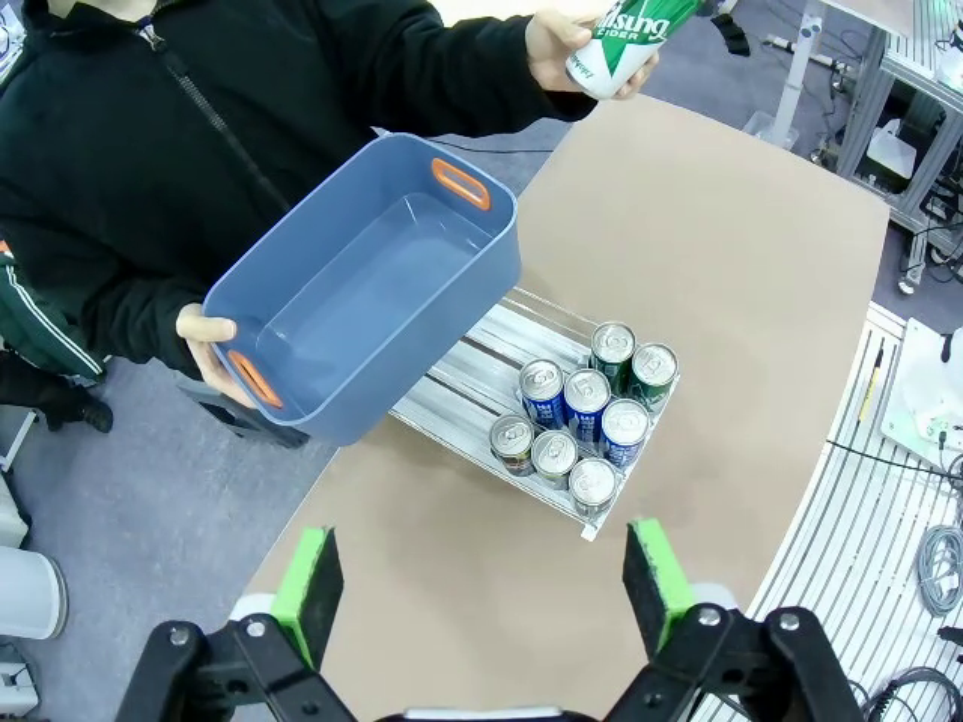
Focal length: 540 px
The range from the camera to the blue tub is 57 cm.
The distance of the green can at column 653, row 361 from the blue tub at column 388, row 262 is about 31 cm.
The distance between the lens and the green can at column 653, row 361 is 58 cm.
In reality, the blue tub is 30 cm wide.
